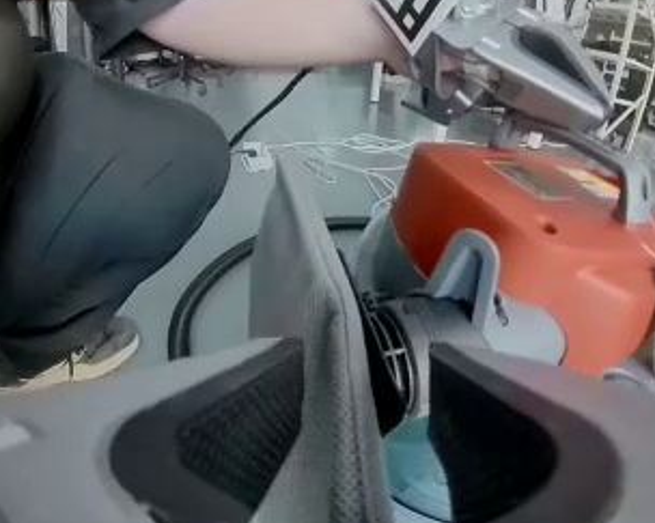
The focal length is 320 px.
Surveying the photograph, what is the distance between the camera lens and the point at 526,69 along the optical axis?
0.172m

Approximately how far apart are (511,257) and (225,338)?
507 millimetres

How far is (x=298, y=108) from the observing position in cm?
180.2

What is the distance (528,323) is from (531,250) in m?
0.035

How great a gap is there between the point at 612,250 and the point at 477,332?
0.256 ft

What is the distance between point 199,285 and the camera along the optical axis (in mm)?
616

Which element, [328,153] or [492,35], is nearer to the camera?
[492,35]

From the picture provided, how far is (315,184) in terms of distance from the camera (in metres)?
1.011

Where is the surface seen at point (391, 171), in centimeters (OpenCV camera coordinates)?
(22.8, -32.1, 111.9)

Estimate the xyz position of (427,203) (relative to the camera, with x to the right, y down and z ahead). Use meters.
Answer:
(0.058, -0.033, 0.182)

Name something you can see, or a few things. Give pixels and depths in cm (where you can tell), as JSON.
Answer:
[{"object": "red vacuum cleaner", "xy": [556, 242], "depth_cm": 12.5}, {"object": "flat grey dust bag", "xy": [319, 465]}]

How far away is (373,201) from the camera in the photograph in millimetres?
938

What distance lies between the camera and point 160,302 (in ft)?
2.003

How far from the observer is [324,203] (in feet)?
3.022

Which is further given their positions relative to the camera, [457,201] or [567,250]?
[457,201]

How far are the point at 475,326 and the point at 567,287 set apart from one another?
0.163ft

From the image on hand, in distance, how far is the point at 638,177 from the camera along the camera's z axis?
13.1 cm

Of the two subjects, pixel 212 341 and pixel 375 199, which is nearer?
pixel 212 341
